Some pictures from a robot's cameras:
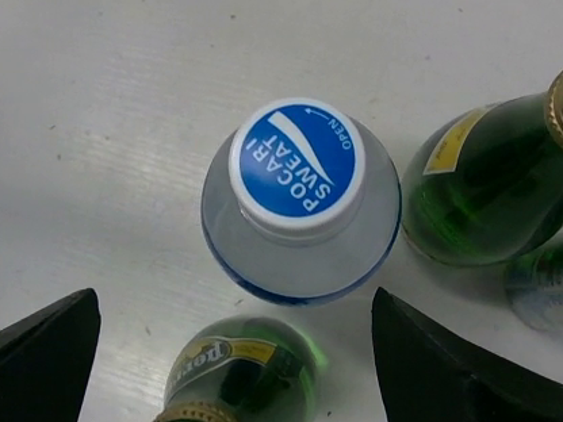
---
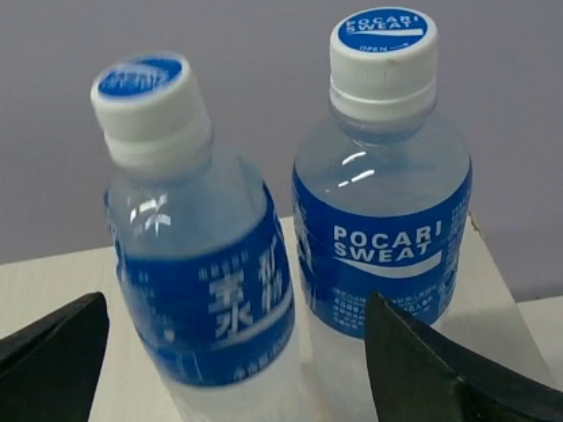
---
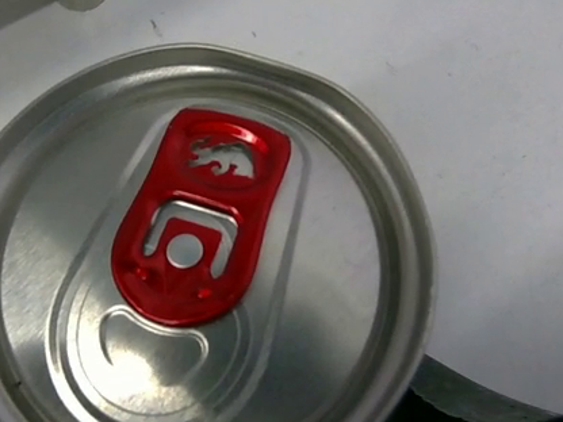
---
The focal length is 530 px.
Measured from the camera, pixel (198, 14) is 24 centimeters away.
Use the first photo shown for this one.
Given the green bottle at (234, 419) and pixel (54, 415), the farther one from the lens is the green bottle at (234, 419).
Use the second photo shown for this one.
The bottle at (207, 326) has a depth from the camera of 16 centimeters.
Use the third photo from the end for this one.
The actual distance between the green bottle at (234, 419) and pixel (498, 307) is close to 21 centimeters.
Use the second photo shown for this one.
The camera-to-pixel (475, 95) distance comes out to 49 centimeters.
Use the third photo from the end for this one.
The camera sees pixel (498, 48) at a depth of 33 centimeters.
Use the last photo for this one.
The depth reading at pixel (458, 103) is 22 centimeters.
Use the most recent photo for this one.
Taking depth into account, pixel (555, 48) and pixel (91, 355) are 23 centimeters apart.
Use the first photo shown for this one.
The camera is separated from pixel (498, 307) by 30 centimeters.
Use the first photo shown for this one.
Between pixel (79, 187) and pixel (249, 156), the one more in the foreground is pixel (249, 156).
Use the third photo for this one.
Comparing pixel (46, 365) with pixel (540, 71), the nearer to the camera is pixel (46, 365).
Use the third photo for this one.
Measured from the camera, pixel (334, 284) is 8 centimeters away.
